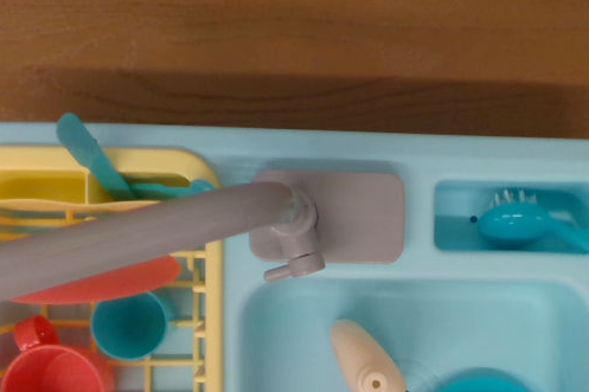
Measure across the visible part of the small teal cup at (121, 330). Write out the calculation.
Physical size ≈ 4.7 cm
Endpoints: (93, 336), (169, 320)
Size in pixels = √((169 - 93)² + (336 - 320)²) = 78 px
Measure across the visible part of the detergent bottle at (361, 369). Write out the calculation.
Physical size ≈ 2.6 cm
Endpoints: (345, 379), (387, 354)
Size in pixels = √((387 - 345)² + (379 - 354)²) = 49 px
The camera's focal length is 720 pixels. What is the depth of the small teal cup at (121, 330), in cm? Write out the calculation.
Distance from the camera = focal length × physical size / size in pixels = 720 × 4.7 / 78 = 43.4 cm
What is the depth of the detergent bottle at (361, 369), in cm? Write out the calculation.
Distance from the camera = focal length × physical size / size in pixels = 720 × 2.6 / 49 = 38.2 cm
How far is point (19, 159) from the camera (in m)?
0.390
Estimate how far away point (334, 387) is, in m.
0.468
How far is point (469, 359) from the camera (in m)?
0.471
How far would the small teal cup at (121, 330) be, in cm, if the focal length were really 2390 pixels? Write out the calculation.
Distance from the camera = focal length × physical size / size in pixels = 2390 × 4.7 / 78 = 144.0 cm
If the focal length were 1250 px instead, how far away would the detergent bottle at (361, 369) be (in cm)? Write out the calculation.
Distance from the camera = focal length × physical size / size in pixels = 1250 × 2.6 / 49 = 66.3 cm
